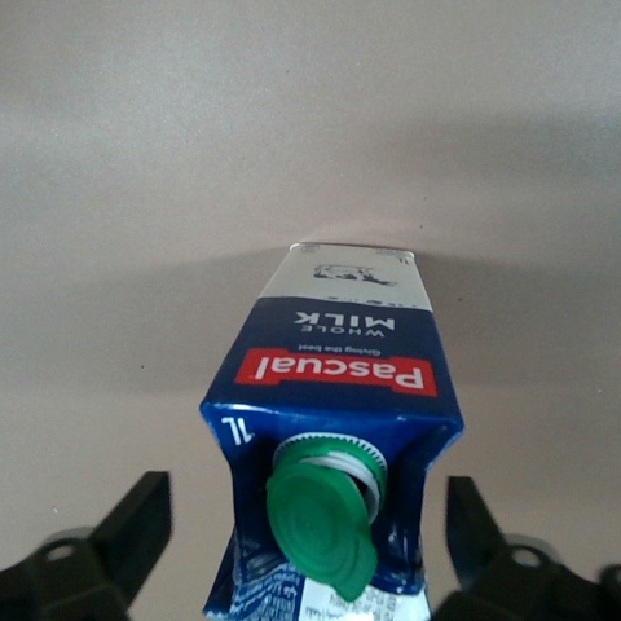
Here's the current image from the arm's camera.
Operator: teleop check: sideways distance from claw to the green screw cap? No need to be exact.
Robot: Approximately 6 mm to the right.
